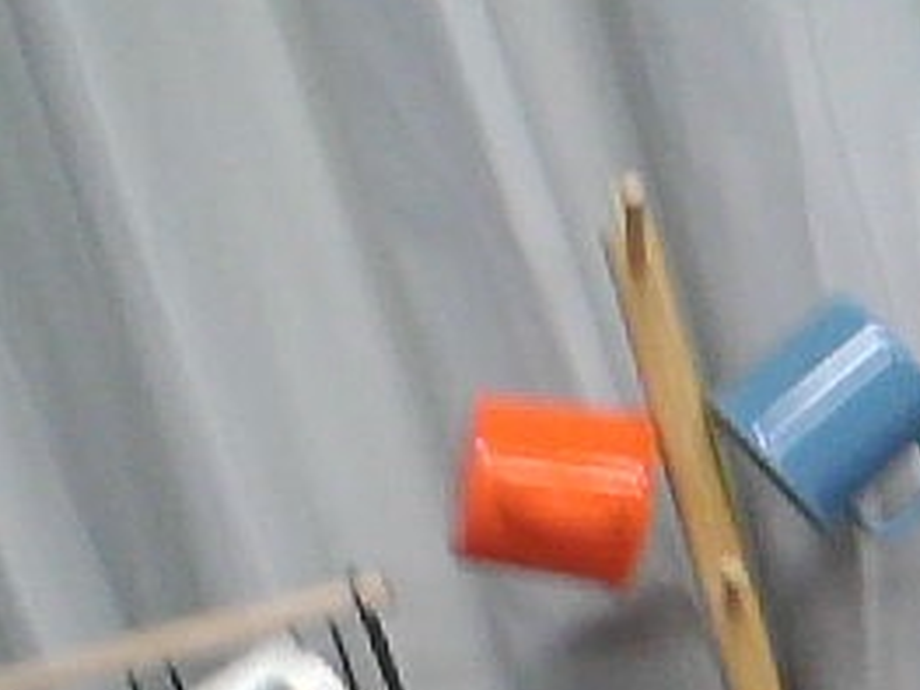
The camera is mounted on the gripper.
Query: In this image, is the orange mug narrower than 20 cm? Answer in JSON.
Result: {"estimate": true}
